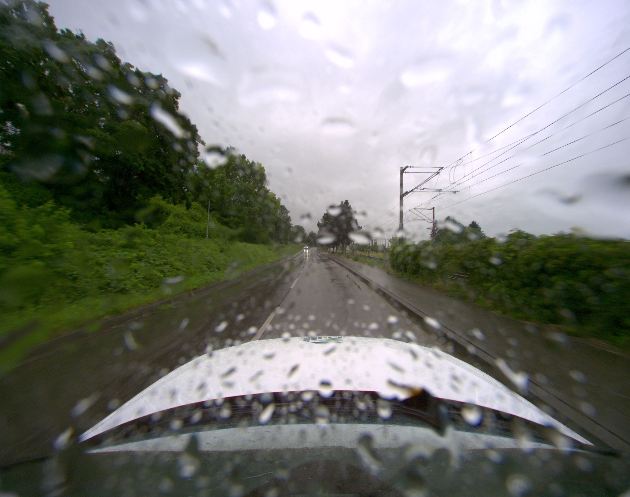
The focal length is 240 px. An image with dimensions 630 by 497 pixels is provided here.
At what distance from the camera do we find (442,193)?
16208 mm

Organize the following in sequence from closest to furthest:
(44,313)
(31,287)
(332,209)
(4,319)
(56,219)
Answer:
(4,319)
(44,313)
(31,287)
(56,219)
(332,209)

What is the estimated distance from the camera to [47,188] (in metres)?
12.6

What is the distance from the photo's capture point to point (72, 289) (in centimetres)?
543

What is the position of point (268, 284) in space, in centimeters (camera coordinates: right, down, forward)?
(-225, 162, 1049)

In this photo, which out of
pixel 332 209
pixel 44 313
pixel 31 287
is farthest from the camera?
pixel 332 209

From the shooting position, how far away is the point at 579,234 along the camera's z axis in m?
3.93

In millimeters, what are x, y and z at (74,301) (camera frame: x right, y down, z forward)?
(-5549, 1222, 5331)

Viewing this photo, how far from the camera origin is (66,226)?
5.96 metres

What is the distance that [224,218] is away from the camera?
3711 centimetres

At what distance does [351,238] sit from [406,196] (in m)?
27.8

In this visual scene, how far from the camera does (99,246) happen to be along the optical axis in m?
7.94

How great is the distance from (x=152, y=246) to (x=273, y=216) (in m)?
35.4

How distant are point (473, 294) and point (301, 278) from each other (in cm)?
768

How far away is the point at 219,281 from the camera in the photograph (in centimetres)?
1036

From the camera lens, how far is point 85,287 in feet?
18.3

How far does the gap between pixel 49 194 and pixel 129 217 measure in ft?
16.1

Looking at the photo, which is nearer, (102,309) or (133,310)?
(102,309)

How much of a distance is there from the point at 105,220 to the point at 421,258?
1811 cm

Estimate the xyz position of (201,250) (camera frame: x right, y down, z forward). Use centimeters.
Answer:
(-560, 17, 1123)

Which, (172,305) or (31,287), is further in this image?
(172,305)

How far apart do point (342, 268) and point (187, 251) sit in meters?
11.0
